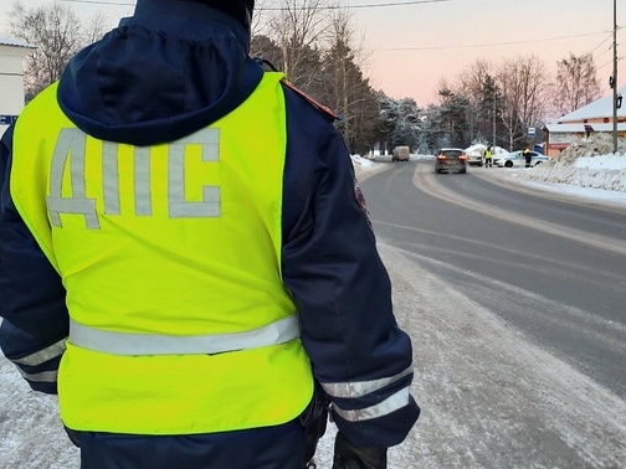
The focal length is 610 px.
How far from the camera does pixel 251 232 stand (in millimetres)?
1306

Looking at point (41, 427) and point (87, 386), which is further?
point (41, 427)

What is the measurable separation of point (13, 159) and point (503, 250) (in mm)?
8453

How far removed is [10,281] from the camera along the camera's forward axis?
154 centimetres

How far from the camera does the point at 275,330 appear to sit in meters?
1.39

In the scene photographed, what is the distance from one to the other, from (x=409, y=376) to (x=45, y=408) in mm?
3003

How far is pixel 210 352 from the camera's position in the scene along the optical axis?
134 cm

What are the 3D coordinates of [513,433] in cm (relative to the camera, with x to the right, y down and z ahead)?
(110, 109, 339)

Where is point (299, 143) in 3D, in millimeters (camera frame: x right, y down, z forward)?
(-27, -192, 1282)

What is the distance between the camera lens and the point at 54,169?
138 cm

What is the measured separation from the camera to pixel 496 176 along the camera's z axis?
3380 cm

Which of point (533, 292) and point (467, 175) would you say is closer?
point (533, 292)

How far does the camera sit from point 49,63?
2431 inches

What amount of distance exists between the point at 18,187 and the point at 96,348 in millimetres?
406

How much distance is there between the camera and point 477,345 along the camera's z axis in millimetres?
4871

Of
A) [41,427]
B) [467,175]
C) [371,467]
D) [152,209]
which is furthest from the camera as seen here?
[467,175]

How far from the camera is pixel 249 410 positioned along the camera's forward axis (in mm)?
1346

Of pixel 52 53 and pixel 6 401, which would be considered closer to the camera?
pixel 6 401

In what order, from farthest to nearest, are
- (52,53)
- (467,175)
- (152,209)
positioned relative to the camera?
(52,53)
(467,175)
(152,209)

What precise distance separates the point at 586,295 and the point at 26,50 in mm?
24401

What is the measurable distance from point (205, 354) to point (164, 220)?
0.99 feet

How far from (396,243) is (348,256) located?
868 centimetres

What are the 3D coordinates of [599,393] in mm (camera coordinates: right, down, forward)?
(1827, 1016, 3904)
